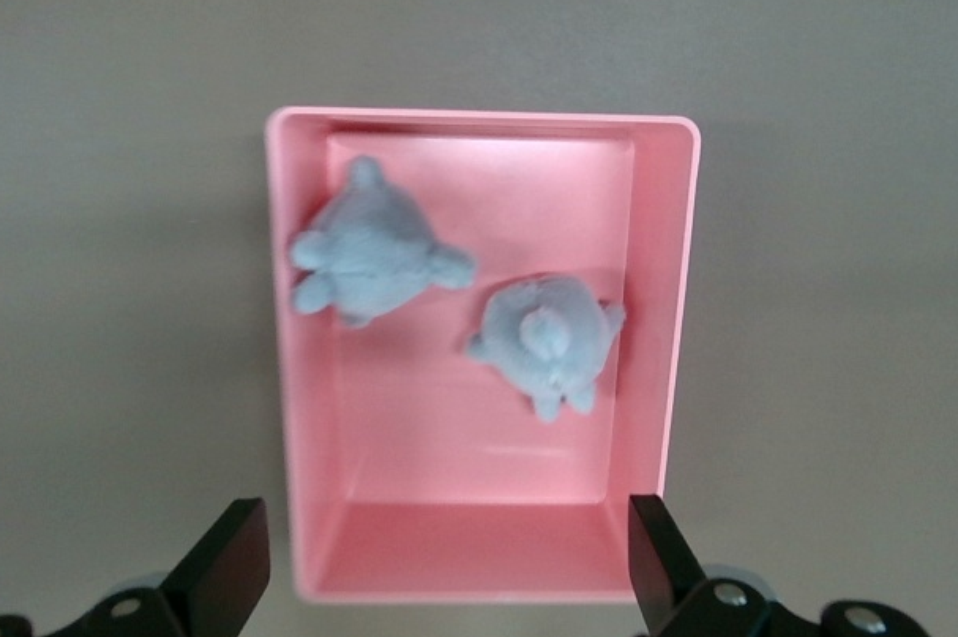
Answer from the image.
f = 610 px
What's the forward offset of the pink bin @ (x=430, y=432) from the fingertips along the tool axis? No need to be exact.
That'd be 12 inches.
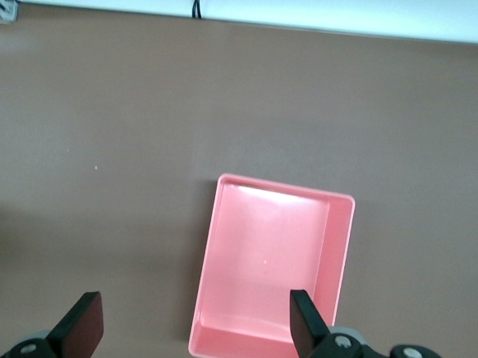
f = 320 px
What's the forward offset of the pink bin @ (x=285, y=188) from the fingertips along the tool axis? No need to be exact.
That'd be 17 inches.
